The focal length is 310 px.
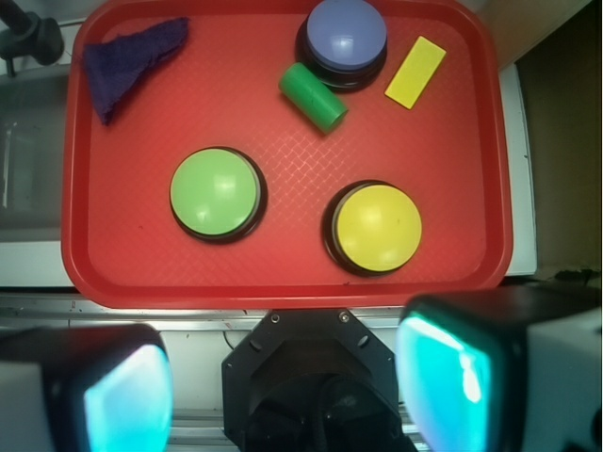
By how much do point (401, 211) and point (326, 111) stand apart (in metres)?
0.103

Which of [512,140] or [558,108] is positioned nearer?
[558,108]

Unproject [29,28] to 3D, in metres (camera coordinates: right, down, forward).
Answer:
(-0.226, -0.178, 0.240)

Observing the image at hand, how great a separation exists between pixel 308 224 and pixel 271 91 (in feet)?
0.421

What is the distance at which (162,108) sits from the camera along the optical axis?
11.12 inches

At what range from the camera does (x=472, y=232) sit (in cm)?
28.6

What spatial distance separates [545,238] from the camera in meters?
0.283

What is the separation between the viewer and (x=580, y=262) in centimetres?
24.6

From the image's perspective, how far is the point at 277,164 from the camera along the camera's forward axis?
11.14 inches

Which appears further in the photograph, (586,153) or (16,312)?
(16,312)

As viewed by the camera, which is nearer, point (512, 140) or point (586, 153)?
point (586, 153)

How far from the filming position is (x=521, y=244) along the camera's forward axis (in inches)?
11.46

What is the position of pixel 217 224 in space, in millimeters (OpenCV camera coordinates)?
(-55, -5, 246)

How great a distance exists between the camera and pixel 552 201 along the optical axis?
0.897 feet

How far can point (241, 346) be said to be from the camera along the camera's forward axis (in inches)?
10.18

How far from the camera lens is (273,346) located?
257 millimetres

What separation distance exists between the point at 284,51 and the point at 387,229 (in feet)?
0.634

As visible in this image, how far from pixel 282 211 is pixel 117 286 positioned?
0.163 metres

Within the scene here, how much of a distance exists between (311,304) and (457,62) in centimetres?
27.7

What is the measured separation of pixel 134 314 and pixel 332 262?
0.184 metres

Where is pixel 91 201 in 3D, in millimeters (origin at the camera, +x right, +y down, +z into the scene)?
(-178, -26, 277)
